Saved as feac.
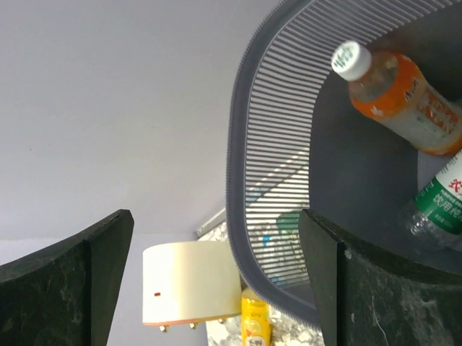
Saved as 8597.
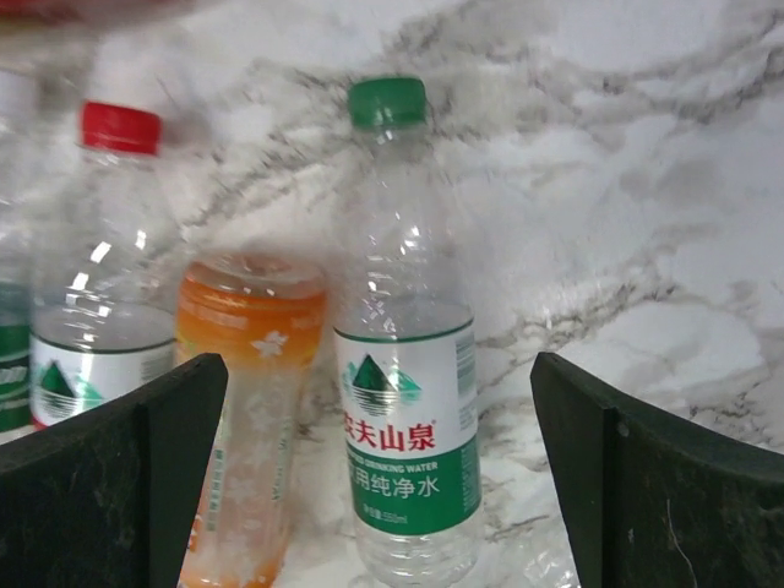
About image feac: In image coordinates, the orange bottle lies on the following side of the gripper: right.
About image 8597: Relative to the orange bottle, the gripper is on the right.
